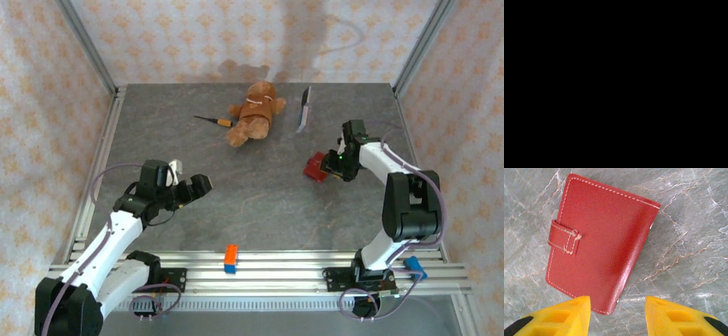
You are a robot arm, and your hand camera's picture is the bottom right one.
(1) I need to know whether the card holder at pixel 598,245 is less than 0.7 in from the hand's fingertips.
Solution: No
